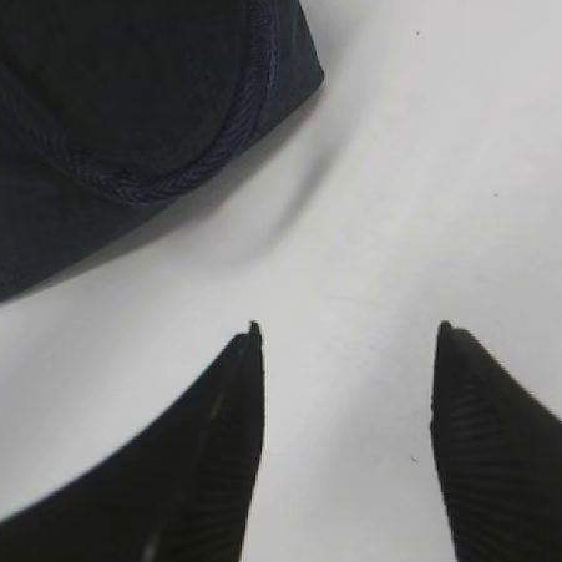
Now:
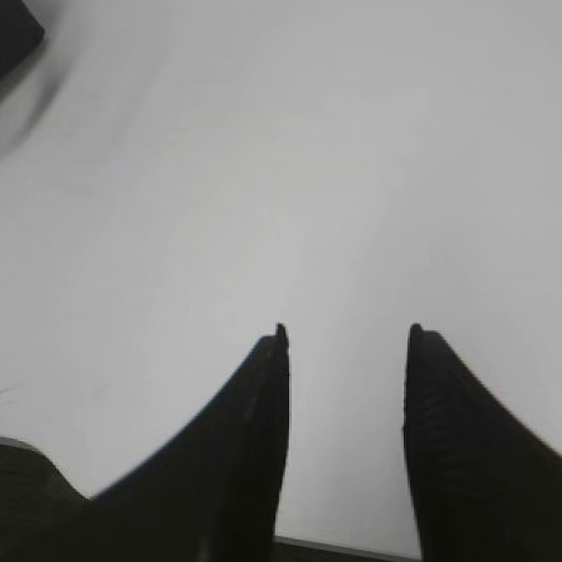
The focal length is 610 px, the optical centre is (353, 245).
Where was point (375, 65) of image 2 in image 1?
out of view
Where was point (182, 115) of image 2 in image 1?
[489, 243]
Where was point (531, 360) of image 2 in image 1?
out of view
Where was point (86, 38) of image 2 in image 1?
[376, 92]
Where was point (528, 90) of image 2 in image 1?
out of view
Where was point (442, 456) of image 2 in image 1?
on the gripper
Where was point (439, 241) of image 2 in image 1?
out of view
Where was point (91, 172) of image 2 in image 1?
[359, 312]
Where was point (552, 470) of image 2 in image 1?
on the gripper
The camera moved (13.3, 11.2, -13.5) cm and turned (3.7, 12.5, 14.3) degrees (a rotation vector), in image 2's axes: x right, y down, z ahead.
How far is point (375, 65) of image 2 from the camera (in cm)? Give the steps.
Match in image 1: out of view, so can't triangulate
Estimated depth ≈ 52.1 cm
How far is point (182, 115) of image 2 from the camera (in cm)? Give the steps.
Match in image 1: (489, 243)
Lens distortion: small
Without the rotation = (489, 243) rotated by (-3.7, -12.5, -14.3) degrees = (355, 265)
Parallax in x = 355 − 182 = 173 px
Pixels from centre = 355 − 353 = 2 px
Depth = (focal length × move right − pixels from centre × move ahead) / parallax = (610 × 13.3 − 2 × (-13.5)) / 173 = (8113 − (-27)) / 173 = 8140 / 173 = 47.1 cm
